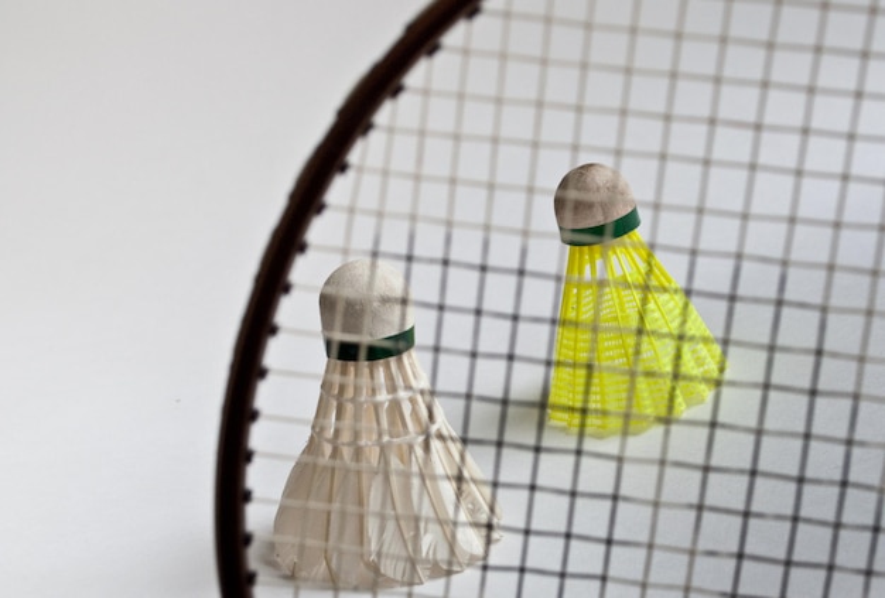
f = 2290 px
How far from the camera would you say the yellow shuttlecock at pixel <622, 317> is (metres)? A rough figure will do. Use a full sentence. Seen from the camera, the yellow shuttlecock at pixel <622, 317> lies at a depth of 0.68 metres.
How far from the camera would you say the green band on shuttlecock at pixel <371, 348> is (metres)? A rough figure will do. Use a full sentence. Seen from the camera, the green band on shuttlecock at pixel <371, 348> lies at a depth of 0.62 metres.
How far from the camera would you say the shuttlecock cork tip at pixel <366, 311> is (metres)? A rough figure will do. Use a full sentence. Seen from the camera, the shuttlecock cork tip at pixel <366, 311> lies at a depth of 0.61 metres.
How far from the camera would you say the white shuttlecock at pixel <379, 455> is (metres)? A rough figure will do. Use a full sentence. Seen from the camera, the white shuttlecock at pixel <379, 455> lies at a depth of 0.62 metres.
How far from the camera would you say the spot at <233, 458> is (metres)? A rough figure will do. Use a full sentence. Seen from the camera, the spot at <233, 458> lies at a depth of 0.52 metres.
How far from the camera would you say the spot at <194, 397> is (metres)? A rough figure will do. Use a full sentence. Seen from the camera, the spot at <194, 397> lies at a depth of 0.74 metres.
